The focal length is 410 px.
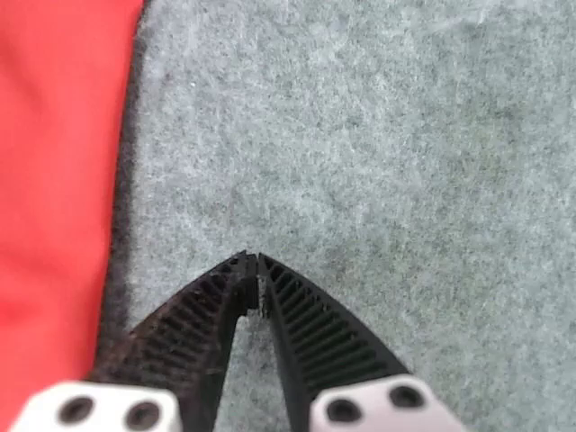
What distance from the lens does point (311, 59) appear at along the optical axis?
14.0cm

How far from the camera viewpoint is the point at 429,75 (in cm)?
14.4

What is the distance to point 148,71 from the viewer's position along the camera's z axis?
0.439 feet

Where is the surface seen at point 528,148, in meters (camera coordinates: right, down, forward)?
(0.088, -0.022, 0.147)

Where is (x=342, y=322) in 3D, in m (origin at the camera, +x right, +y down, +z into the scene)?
(0.013, 0.025, 0.093)

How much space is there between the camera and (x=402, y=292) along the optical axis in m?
0.140

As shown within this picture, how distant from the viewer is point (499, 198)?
14.5 cm

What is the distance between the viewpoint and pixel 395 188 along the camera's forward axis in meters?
0.141

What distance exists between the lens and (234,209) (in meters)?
0.135

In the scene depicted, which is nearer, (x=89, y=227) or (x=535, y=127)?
(x=89, y=227)

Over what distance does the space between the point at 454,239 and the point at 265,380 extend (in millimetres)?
80

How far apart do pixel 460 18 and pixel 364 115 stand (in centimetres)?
5.0

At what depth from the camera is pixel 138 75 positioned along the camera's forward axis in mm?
133

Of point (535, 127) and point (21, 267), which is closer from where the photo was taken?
point (21, 267)

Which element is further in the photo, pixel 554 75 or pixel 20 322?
pixel 554 75

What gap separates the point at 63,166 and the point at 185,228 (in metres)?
0.041

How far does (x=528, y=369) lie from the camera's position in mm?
144

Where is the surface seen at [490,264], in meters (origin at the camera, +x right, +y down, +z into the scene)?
(0.073, 0.019, 0.144)

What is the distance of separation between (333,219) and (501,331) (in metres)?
0.071

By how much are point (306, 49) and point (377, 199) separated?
5.7cm

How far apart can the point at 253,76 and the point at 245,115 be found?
0.045 ft
